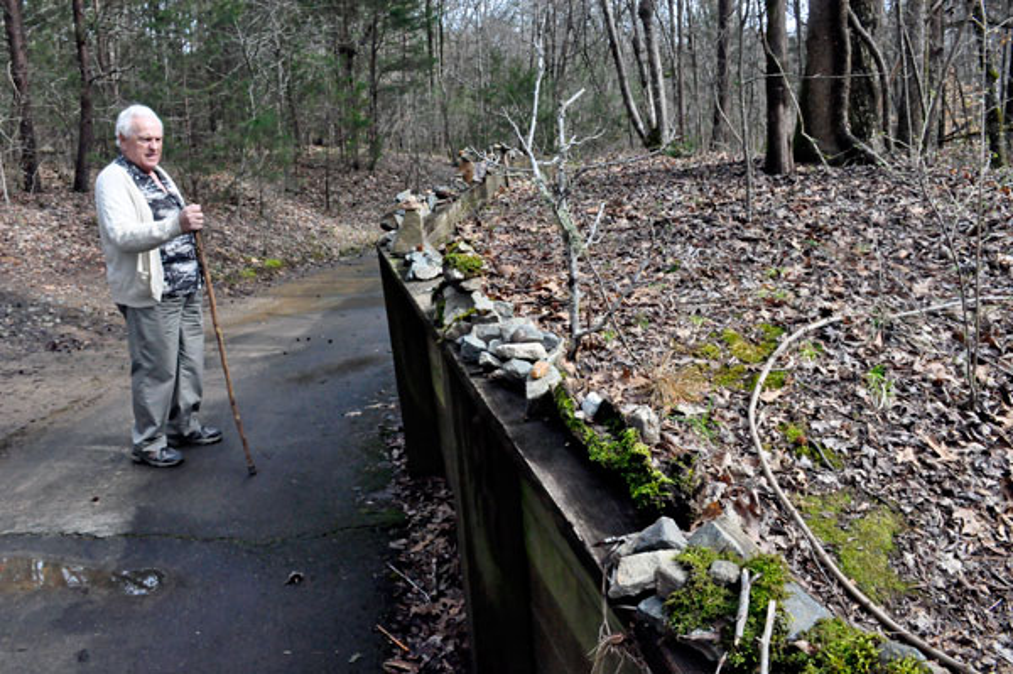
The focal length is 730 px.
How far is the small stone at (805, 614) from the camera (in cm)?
143.1
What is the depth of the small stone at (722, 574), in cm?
148.6
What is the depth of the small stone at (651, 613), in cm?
147.5
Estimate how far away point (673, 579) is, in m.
1.494
